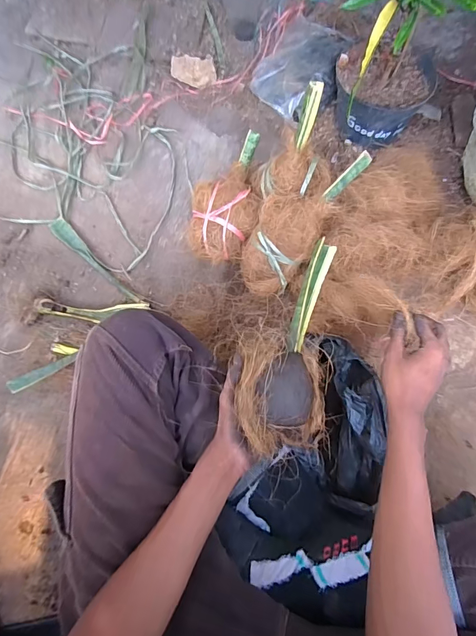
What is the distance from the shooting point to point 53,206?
0.757 m

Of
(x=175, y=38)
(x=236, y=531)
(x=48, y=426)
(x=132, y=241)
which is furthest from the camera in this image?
(x=175, y=38)

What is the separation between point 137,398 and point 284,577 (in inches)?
11.20

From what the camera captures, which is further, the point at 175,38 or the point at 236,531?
the point at 175,38

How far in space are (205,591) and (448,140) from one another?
0.845 metres

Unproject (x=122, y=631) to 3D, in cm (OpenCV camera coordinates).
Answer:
(-10.5, 28.8, 37.0)

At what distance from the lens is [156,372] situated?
491 millimetres

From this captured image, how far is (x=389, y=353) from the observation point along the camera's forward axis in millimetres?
467

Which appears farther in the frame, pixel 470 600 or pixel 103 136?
pixel 103 136

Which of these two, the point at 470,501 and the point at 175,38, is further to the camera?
the point at 175,38

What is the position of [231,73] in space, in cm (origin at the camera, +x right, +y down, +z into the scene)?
(-1.1, -52.2, 79.1)

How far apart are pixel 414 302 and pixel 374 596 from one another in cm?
42.5

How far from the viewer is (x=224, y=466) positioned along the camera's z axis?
18.37 inches

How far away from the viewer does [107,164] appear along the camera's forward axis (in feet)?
2.479

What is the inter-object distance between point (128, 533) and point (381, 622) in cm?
26.6

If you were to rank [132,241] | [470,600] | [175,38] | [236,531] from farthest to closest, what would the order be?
[175,38], [132,241], [236,531], [470,600]

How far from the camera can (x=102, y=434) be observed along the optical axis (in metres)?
0.458

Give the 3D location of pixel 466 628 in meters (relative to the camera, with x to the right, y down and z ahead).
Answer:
(0.233, 0.313, 0.385)

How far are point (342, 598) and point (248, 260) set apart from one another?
0.468 meters

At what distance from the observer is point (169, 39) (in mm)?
812

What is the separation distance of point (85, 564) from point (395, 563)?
0.326m

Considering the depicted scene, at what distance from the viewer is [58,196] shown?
0.752m

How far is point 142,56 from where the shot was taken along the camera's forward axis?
0.805m
